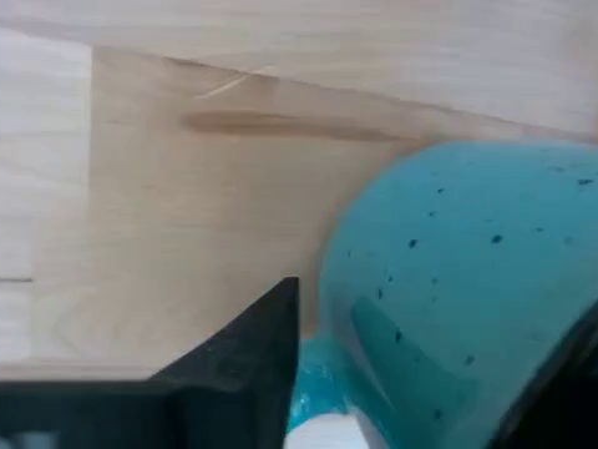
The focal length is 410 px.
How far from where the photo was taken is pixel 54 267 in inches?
4.86

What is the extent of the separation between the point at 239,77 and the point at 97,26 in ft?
0.126

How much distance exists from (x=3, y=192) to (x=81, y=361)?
5.7cm

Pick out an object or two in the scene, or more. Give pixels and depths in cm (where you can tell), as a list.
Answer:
- teal speckled mug [507, 287]
- handle [319, 387]: 11.9 cm

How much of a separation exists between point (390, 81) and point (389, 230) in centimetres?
5.0

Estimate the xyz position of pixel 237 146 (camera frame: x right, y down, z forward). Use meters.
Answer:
(-0.018, -0.023, 0.123)

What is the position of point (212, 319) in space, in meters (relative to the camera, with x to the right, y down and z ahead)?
(-0.029, 0.032, 0.137)

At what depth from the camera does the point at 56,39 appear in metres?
0.108

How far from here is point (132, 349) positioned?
135mm

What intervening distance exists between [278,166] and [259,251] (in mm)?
28

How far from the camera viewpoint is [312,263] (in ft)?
0.449

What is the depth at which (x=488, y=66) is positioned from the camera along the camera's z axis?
0.129 m

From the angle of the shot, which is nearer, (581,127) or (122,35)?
(122,35)

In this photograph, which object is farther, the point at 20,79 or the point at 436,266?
the point at 20,79

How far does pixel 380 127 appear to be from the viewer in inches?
5.06

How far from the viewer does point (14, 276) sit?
122mm

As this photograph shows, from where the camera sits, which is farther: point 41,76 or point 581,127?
point 581,127

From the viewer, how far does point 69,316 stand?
0.128 meters
